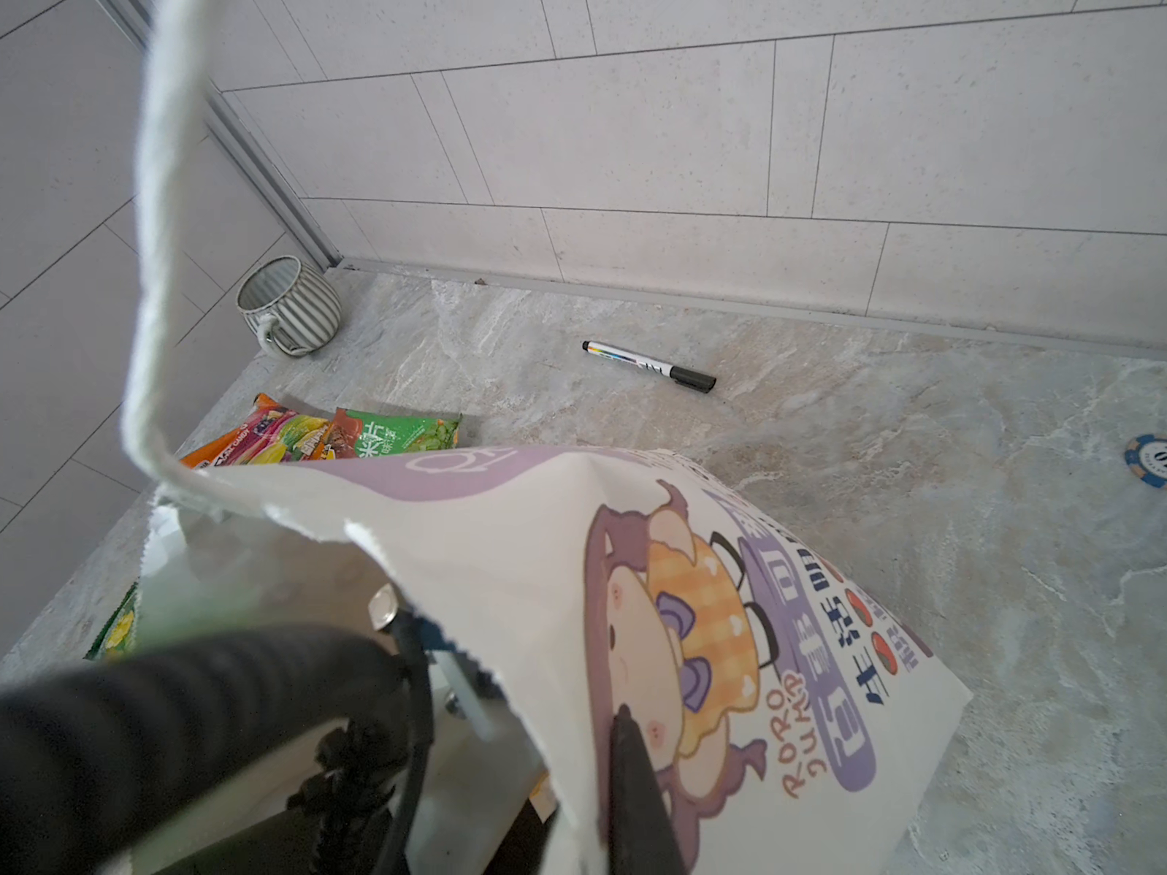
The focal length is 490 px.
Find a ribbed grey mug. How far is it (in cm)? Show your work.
Position in the image: (290, 307)
Edges: (265, 264), (316, 349)
Apparent size = √((316 − 265)² + (349 − 264)²) = 99 px
Physical size ≈ 12.1 cm
Distance = focal length × physical size ÷ apparent size = 490 × 12.1 ÷ 99 = 59.9 cm
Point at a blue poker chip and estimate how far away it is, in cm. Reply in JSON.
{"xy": [1162, 459], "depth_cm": 32.9}
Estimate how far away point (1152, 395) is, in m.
0.352
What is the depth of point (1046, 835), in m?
0.257
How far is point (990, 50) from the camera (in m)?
0.296
